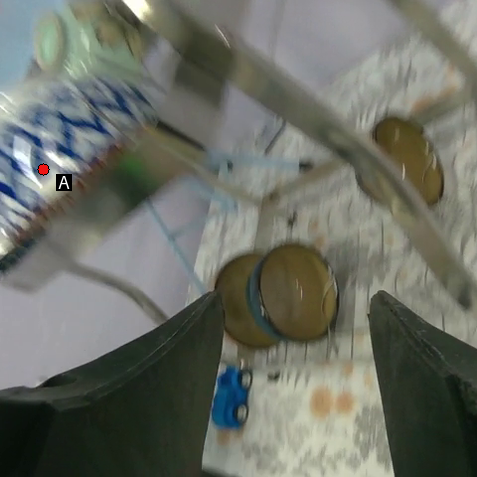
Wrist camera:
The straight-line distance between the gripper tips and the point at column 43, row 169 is 13.6cm.
